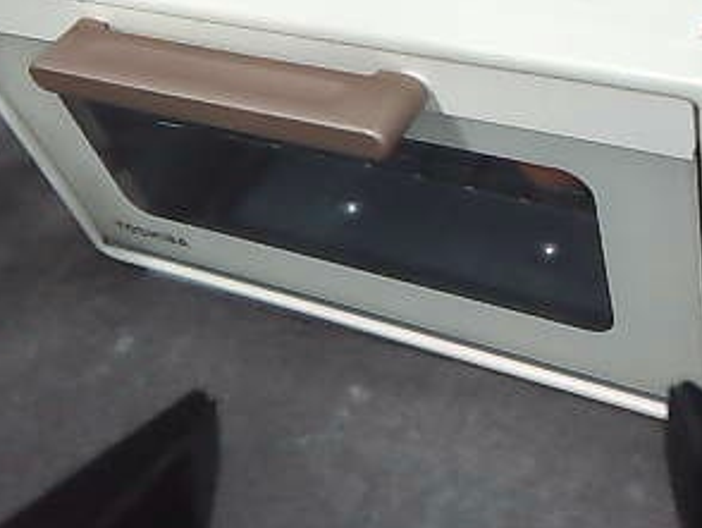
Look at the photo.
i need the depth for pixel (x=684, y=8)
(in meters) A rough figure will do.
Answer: It's roughly 0.28 m from the lens.
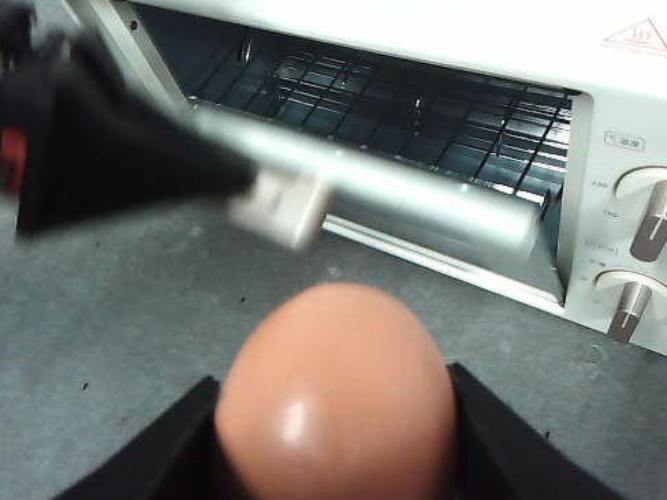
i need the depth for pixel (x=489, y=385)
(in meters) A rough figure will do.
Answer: It's roughly 0.37 m from the lens.
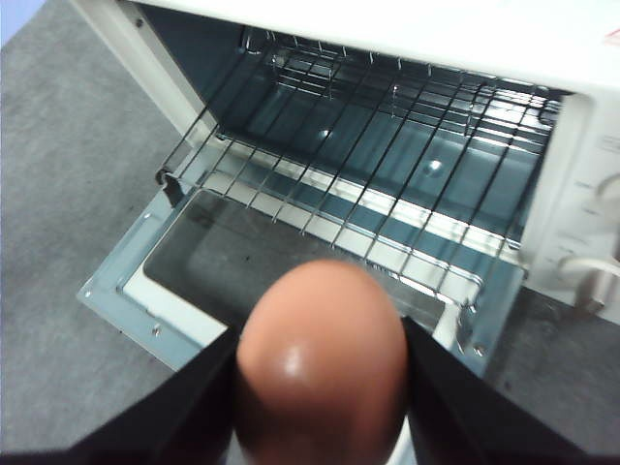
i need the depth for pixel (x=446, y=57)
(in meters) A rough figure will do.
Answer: It's roughly 0.15 m from the lens.
